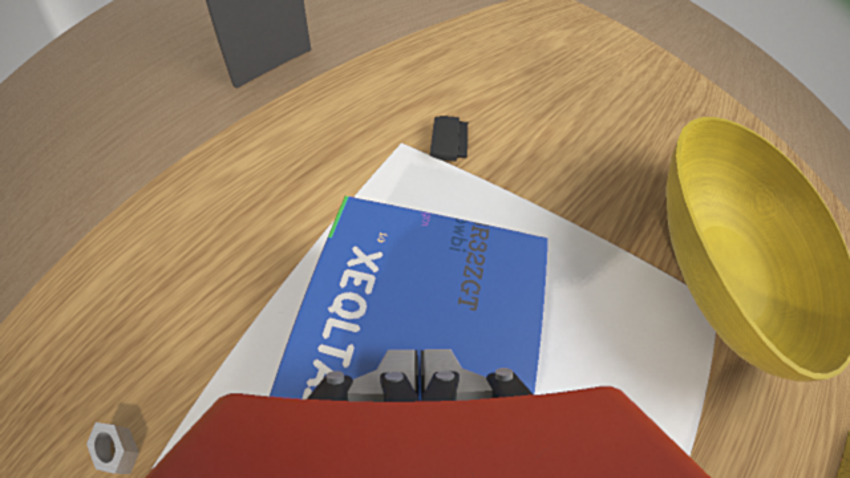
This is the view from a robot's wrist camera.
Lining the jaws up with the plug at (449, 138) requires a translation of 21 millimeters to the right and 95 millimeters up.
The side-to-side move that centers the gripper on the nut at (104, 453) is 168 millimeters to the left.
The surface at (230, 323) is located 117 millimeters from the end effector's fingertips.
